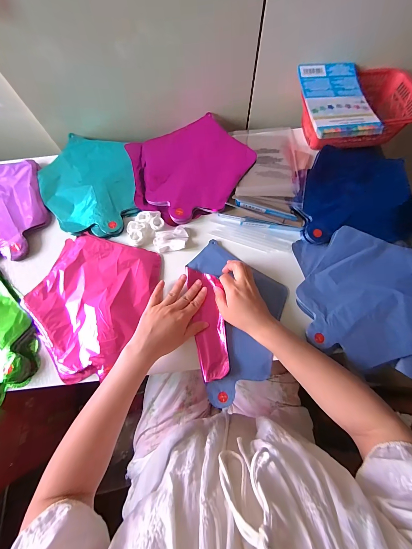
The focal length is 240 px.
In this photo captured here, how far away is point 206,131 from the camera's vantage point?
1.758 ft

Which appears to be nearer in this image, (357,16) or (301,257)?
(301,257)

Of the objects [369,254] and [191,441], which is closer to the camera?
[191,441]

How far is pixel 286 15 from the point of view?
0.50 m

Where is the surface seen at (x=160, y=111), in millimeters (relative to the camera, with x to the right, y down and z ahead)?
(-120, -425, 626)

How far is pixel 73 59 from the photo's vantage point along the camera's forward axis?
0.50m

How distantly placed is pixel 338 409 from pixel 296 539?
18.6 centimetres

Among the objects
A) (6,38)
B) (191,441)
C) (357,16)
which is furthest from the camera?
(357,16)

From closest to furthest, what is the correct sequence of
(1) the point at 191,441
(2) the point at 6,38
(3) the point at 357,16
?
(1) the point at 191,441 → (2) the point at 6,38 → (3) the point at 357,16

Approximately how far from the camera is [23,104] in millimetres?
482

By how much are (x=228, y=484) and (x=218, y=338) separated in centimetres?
19.2

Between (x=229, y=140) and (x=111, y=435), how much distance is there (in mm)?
579

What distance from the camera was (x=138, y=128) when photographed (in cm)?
63.1

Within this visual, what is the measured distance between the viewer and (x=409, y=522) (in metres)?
0.20

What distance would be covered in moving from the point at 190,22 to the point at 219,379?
74.9cm

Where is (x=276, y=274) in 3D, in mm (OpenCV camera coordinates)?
(130, 1, 442)

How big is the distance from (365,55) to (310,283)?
601mm

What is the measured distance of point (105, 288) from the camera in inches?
16.92

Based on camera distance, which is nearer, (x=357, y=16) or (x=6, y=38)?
(x=6, y=38)

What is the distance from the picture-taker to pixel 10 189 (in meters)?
0.51

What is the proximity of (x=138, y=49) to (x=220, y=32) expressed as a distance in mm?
189

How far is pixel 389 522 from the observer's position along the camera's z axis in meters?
0.21

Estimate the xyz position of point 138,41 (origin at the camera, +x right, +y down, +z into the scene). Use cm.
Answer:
(-15.4, -52.9, 54.5)
